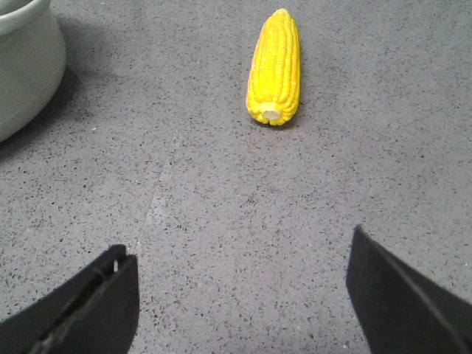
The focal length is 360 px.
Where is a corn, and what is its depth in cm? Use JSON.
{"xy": [273, 99], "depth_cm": 33.7}
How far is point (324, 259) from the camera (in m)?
0.280
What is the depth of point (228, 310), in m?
0.257
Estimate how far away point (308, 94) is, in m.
0.397
